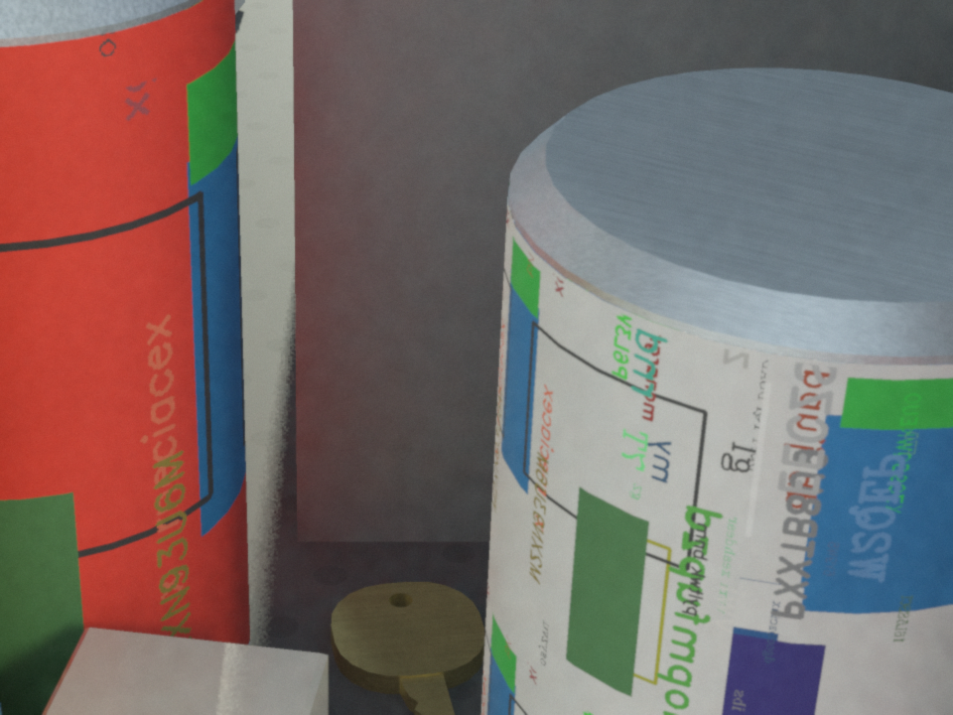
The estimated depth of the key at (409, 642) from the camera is 0.311 m.
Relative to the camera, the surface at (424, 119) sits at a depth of 0.303 m.
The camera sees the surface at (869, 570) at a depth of 0.202 m.
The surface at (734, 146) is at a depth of 0.225 m.
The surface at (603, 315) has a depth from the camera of 0.201 m.
